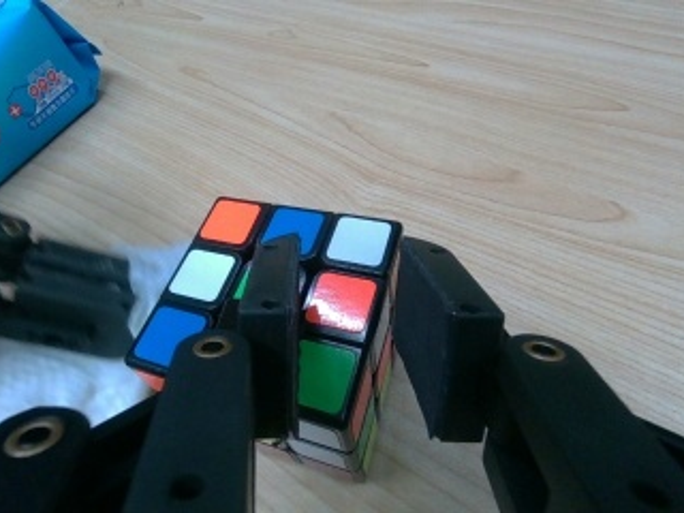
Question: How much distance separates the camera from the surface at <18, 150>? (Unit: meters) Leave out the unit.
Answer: 0.238

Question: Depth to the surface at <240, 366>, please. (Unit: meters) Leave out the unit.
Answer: 0.063

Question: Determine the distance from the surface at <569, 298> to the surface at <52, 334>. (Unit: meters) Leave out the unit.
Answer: 0.165

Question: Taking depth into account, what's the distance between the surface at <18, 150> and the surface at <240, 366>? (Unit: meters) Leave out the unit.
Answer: 0.251

